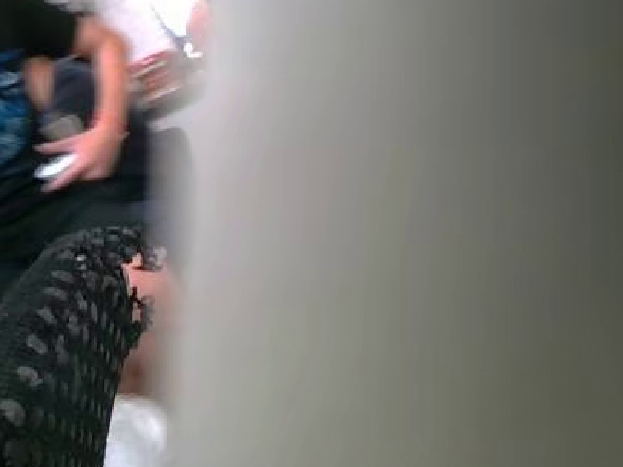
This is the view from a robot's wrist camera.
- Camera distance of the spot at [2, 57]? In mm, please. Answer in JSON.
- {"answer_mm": 1006}
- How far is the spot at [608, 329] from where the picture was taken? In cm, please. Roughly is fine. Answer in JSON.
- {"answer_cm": 7}
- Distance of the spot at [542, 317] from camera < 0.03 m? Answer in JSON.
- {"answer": false}
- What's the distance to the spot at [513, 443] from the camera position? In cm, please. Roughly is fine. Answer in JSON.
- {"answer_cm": 7}
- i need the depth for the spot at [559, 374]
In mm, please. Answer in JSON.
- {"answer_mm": 63}
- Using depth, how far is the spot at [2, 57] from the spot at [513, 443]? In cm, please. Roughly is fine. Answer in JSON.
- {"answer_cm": 113}
